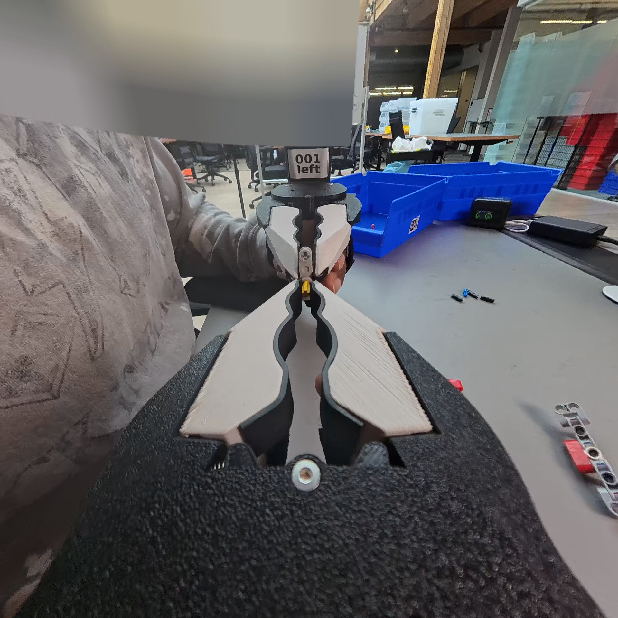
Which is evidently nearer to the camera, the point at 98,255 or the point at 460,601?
the point at 460,601

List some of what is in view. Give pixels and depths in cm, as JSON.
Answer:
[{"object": "short yellow lego axle", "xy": [305, 288], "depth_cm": 13.3}]

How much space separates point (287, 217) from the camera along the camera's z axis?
0.207 metres

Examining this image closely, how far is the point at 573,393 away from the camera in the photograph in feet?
0.752

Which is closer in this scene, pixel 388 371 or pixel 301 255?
pixel 388 371

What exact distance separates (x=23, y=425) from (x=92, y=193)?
159 mm

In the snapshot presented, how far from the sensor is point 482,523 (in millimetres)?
45

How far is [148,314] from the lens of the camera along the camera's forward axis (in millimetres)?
232

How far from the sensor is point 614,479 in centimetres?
16.1

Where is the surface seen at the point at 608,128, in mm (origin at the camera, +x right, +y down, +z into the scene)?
(4059, -2445, 3514)

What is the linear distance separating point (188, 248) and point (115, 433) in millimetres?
288

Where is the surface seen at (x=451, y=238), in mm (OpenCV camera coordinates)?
(301, -148, 546)

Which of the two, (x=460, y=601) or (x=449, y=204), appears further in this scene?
(x=449, y=204)

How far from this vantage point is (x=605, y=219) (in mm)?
2761

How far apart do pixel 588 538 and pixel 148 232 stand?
40.2 centimetres

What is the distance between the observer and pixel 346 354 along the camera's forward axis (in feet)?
0.284

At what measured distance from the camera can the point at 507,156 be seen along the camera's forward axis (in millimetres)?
4781

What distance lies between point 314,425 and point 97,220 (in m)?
0.231
